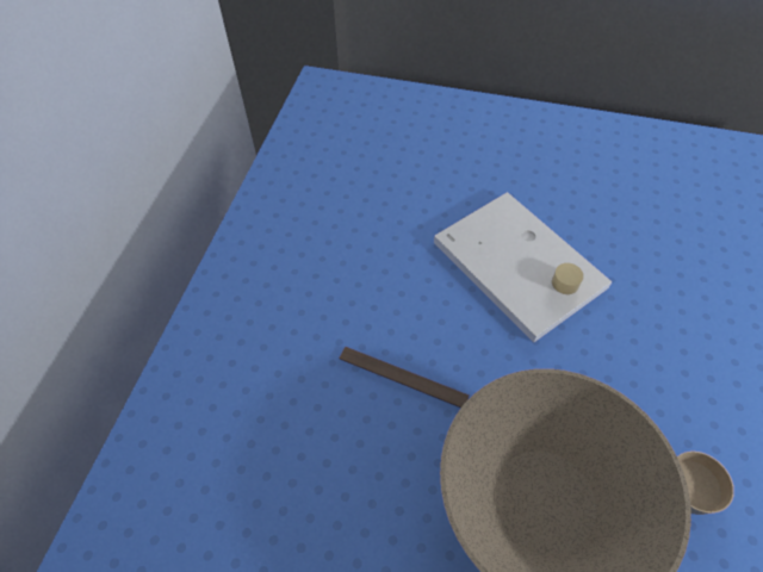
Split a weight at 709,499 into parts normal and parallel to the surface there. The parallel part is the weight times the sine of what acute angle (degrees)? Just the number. 0
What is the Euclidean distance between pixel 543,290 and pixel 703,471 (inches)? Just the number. 9
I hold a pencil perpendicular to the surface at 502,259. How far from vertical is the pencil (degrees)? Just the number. 0
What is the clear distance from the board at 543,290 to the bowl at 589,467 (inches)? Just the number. 3
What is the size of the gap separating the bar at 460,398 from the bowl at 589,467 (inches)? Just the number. 2
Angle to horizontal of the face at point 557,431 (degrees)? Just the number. 49
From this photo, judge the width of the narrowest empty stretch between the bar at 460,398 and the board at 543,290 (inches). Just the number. 4
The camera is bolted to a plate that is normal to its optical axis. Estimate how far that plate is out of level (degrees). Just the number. 34
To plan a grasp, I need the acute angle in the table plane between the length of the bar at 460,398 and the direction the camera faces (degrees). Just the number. 66
